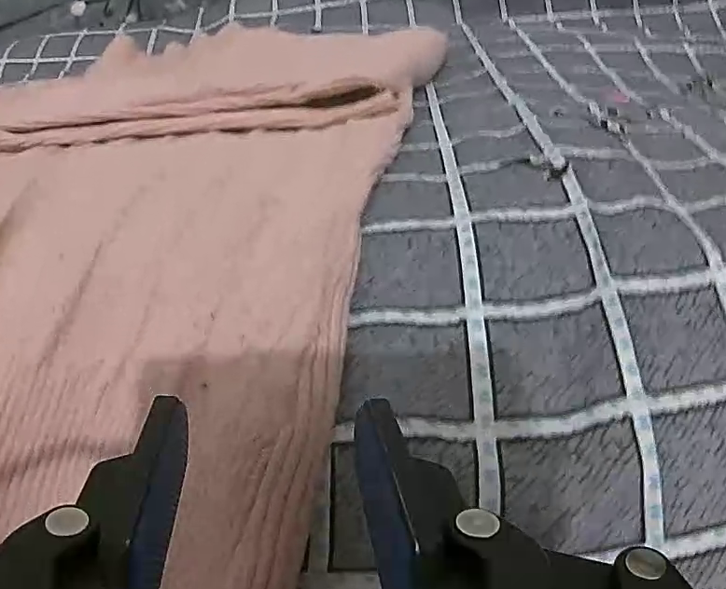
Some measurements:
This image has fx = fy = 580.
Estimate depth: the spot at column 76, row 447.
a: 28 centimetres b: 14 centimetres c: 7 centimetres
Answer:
b: 14 centimetres
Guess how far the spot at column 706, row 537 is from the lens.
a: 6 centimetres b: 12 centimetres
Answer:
b: 12 centimetres
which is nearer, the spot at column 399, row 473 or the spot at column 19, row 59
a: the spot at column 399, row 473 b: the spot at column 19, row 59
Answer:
a: the spot at column 399, row 473
